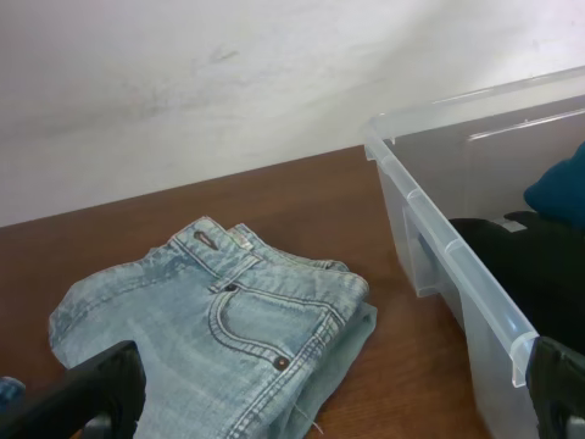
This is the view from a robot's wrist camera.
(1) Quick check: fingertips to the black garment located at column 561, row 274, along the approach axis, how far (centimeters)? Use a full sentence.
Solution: The axial distance from the jaws to the black garment located at column 561, row 274 is 13.4 centimeters.
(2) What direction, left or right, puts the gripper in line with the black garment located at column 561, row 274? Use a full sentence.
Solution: To grasp the black garment located at column 561, row 274, the jaws have to slide right.
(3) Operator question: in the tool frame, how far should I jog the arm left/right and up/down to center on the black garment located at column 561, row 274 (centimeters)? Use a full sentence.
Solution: The in-plane displacement from the gripper axis to the black garment located at column 561, row 274 amounts to 13.8 centimeters right and 6.5 centimeters down.
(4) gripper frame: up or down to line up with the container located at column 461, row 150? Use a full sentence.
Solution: In the gripper's own frame, the vertical direction toward the container located at column 461, row 150 is down.
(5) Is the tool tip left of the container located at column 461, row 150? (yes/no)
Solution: Yes
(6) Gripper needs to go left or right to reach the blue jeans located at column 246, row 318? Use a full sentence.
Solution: With the gripper as reference, the blue jeans located at column 246, row 318 sits to the left.
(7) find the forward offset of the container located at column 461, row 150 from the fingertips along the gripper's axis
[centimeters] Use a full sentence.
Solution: Only counting the approach direction, the container located at column 461, row 150 is forward of the fingertip plane by 28.2 centimeters.
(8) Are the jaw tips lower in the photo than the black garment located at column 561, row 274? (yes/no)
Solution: Yes.
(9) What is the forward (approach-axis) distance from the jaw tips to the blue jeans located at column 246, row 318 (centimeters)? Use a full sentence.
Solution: In the gripper's forward direction, the gap from the tips to the blue jeans located at column 246, row 318 measures 16.5 centimeters.
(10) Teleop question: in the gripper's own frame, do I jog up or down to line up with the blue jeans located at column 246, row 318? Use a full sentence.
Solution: In the end effector's frame, the vertical direction toward the blue jeans located at column 246, row 318 is down.
